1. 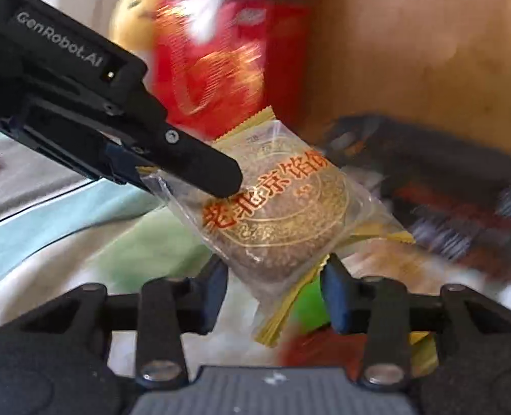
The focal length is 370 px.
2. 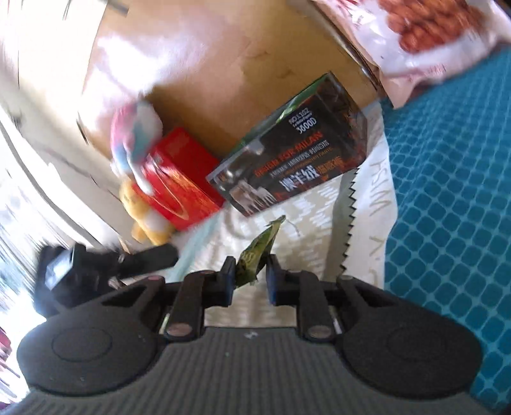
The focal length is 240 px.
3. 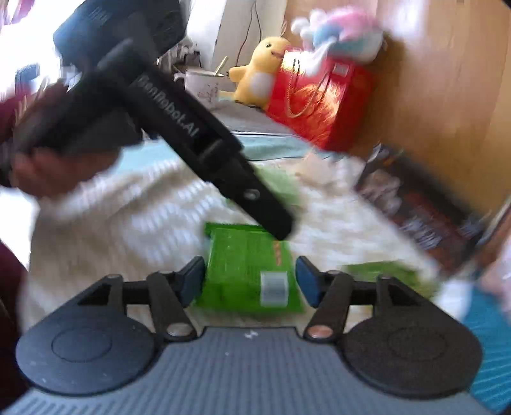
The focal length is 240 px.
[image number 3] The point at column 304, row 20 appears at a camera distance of 0.423 meters.
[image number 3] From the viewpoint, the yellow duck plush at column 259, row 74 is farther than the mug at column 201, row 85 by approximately 0.078 meters.
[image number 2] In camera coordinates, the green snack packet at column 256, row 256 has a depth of 0.134 meters.
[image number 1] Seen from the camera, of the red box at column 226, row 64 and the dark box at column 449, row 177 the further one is the red box.
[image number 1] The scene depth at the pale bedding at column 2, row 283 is 0.219 meters.
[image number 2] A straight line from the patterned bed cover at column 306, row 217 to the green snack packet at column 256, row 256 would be 0.094 meters long.
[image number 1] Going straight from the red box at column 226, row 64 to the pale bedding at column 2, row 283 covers 0.377 meters.
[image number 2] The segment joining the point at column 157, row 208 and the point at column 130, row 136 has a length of 0.234 meters.
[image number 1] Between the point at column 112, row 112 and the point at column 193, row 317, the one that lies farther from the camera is the point at column 112, row 112.
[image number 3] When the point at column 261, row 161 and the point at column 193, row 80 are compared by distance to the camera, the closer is the point at column 261, row 161.
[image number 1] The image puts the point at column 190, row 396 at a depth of 0.052 meters.
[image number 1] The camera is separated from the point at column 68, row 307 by 0.082 meters.
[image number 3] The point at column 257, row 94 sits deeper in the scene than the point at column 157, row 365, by 0.536 meters.
